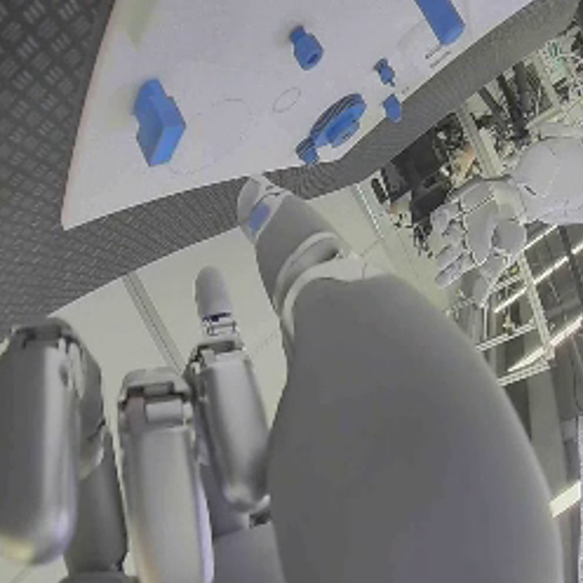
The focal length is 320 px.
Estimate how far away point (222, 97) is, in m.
0.16
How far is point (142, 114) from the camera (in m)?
0.12
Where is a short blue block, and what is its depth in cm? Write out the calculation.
Pixel: (161, 121)
Opposite edges: (156, 80), (163, 162)
Size in pixels = sqrt((163 - 156)**2 + (162 - 80)**2) = 82 px
Physical size ~ 3.1 cm
Depth = focal length * physical size / size in pixels = 320 * 3.1 / 82 = 12.1 cm
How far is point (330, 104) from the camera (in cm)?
26.2
